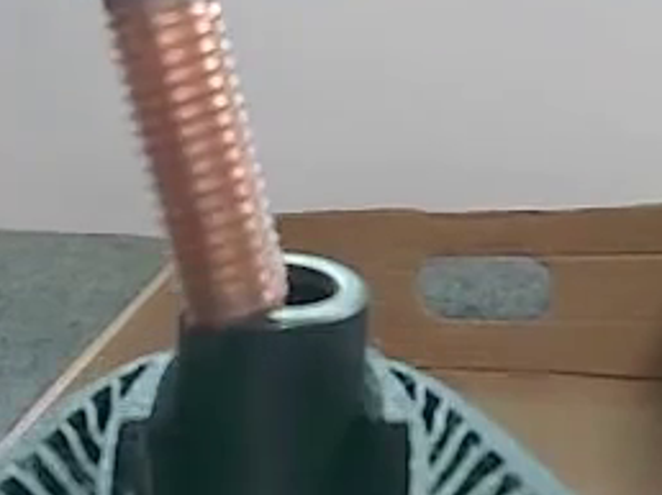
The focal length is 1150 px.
**Question:** Checking: how far is the point at column 263, row 24 from my camera right now?
**Answer:** 509 millimeters

**Question:** Could you estimate how far the point at column 506, row 334 is from the camera?
**Answer:** 402 millimeters

**Question:** Depth to the point at column 234, row 375, please.
**Answer:** 115 millimeters

**Question:** Any idea how far the point at column 263, row 24 is from the point at column 355, row 450?
**Answer:** 407 millimeters

**Question:** From where this photo was taken, how far away is the point at column 391, row 109?
**Answer:** 499 millimeters

